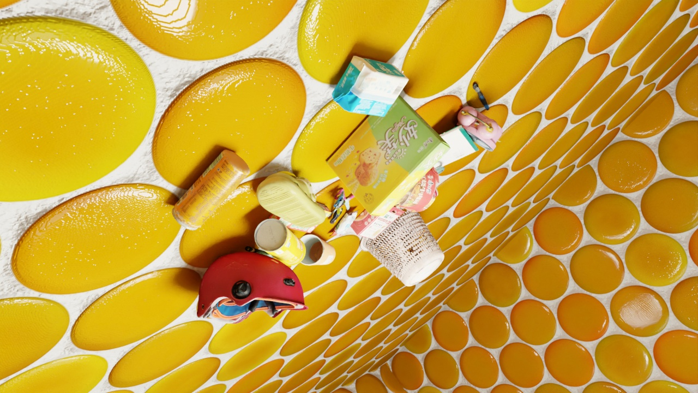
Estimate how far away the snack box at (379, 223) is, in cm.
141.8
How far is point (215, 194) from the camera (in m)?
0.826
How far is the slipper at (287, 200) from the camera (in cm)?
102.0
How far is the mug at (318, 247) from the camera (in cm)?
131.4
